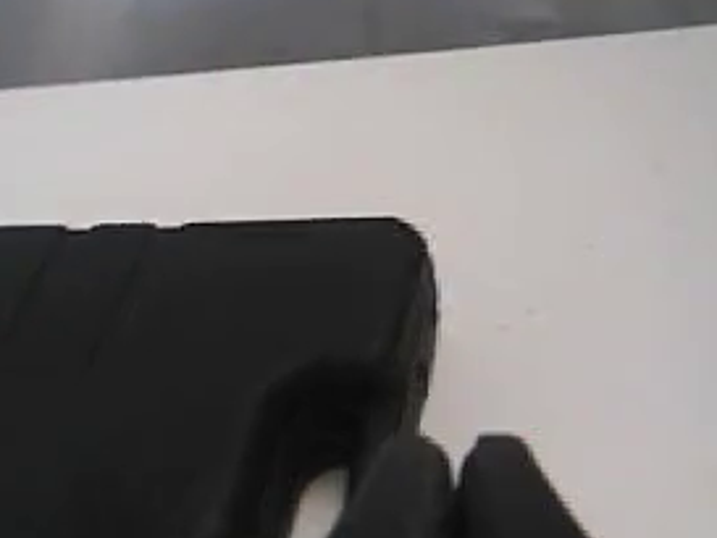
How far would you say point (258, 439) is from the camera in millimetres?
442

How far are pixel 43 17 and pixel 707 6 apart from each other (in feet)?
1.445

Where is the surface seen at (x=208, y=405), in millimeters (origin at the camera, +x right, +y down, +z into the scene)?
(-51, 47, 447)

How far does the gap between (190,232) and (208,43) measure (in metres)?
0.371

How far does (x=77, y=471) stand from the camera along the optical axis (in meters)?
0.433

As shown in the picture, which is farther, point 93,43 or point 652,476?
point 93,43

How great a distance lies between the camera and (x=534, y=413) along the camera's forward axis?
1.628 feet

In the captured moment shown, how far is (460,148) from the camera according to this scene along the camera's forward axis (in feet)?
2.046

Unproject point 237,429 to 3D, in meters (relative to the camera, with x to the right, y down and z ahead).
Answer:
(-0.040, 0.054, 0.438)

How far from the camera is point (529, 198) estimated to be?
0.588 metres

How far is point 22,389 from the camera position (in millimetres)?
467

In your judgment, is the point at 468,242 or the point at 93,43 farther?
the point at 93,43

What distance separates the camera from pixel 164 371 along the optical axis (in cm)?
46.3

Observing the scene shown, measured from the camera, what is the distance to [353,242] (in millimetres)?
500

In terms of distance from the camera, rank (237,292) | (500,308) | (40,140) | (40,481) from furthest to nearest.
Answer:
(40,140) → (500,308) → (237,292) → (40,481)

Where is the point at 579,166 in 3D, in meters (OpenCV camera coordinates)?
(0.103, -0.048, 0.599)

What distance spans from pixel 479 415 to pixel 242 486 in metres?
0.112

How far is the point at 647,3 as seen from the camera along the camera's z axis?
2.745ft

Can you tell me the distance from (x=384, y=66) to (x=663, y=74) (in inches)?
5.75

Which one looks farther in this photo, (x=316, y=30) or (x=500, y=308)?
(x=316, y=30)

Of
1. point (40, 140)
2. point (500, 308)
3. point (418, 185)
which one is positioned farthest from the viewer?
point (40, 140)

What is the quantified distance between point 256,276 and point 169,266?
37 mm

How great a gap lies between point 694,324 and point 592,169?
109 millimetres
